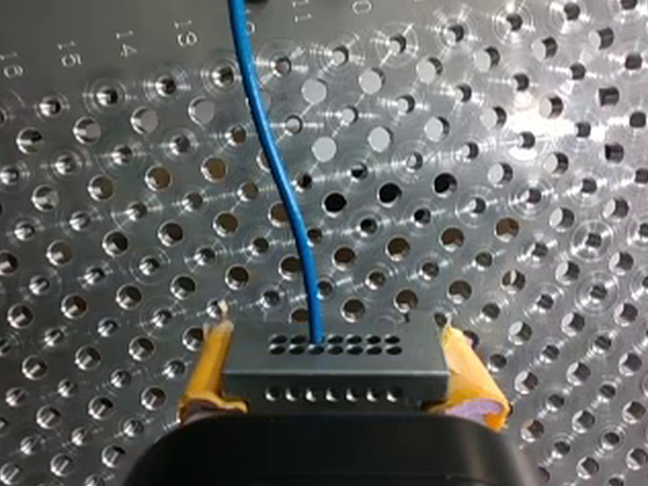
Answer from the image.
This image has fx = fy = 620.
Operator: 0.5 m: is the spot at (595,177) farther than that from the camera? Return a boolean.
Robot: False
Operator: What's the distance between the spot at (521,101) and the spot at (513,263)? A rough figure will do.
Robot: Best guess: 0.06 m.
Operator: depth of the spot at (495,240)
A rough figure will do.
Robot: About 0.23 m from the camera.
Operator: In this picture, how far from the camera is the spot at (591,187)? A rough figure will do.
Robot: The depth is 0.22 m.
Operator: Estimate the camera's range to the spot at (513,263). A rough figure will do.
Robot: 0.23 m, roughly.
